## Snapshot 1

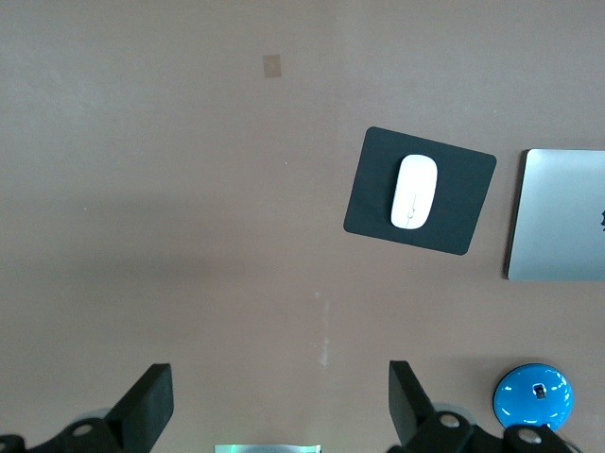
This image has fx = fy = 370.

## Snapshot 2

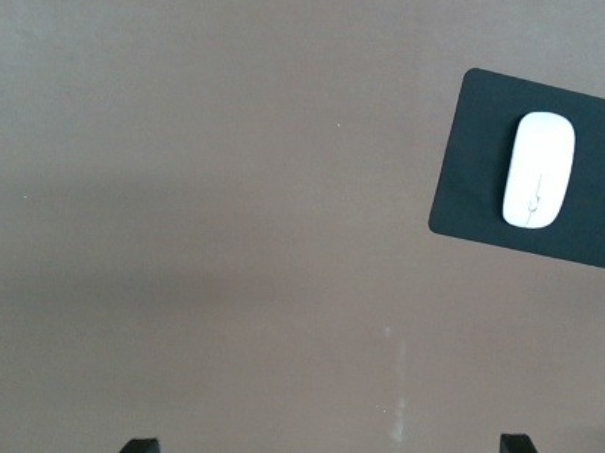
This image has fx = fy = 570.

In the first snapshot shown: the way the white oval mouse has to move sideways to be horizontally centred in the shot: left.
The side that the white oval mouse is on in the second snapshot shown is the right.
